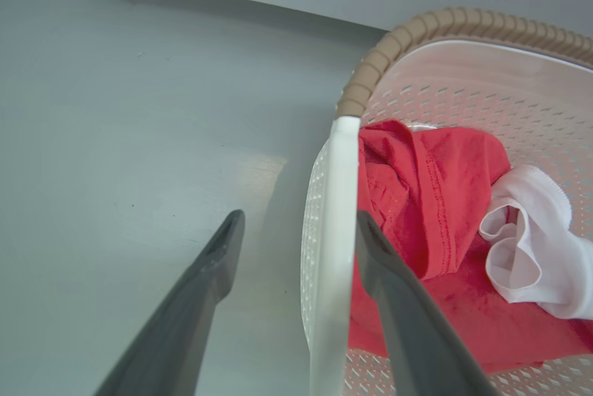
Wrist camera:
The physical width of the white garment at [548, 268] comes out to 64mm.
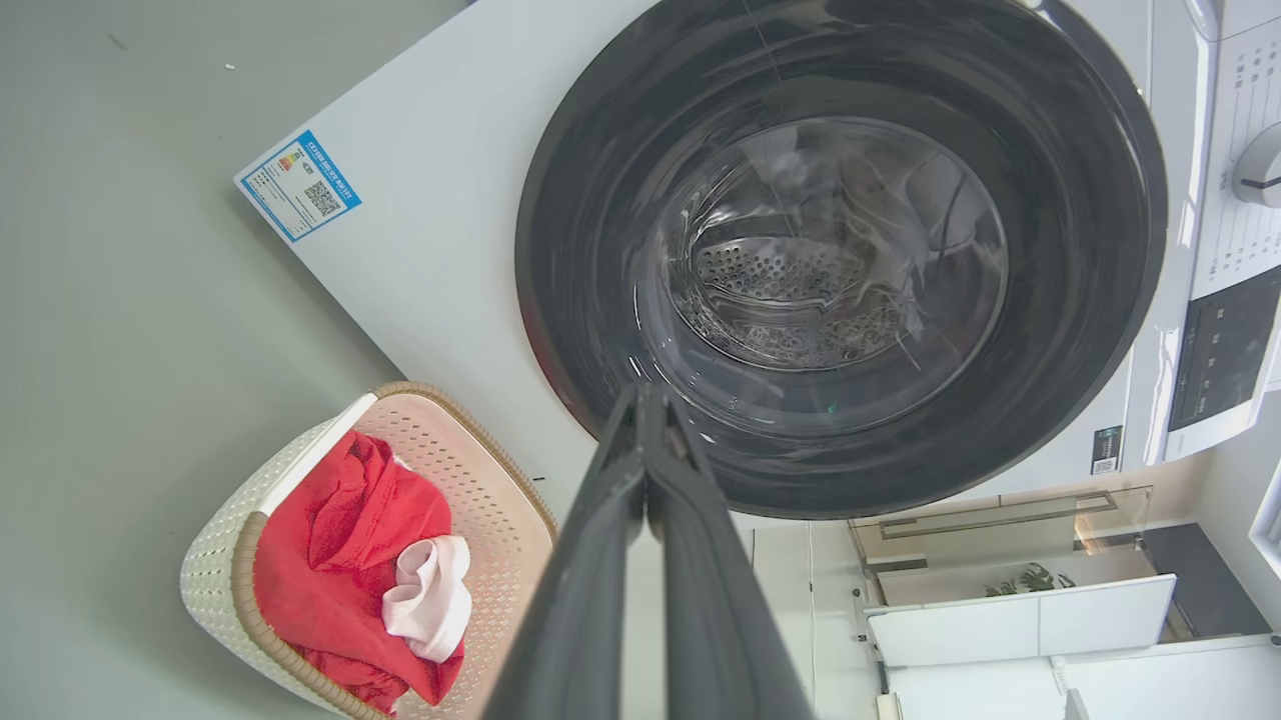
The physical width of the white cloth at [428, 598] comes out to 74mm.
